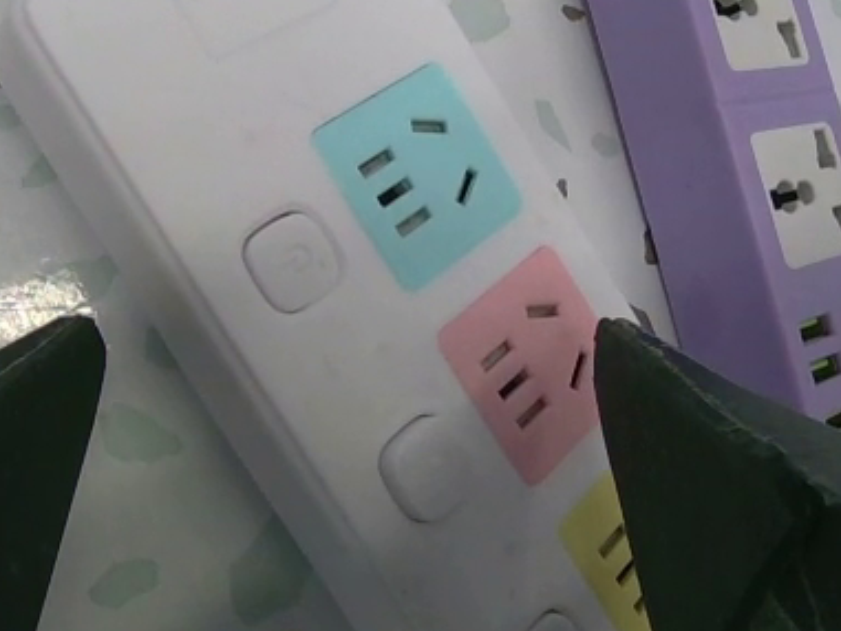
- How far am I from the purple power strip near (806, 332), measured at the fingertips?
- about 0.123 metres
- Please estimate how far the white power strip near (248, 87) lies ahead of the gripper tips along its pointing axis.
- about 0.028 metres
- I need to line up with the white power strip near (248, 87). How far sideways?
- 0.015 metres to the left
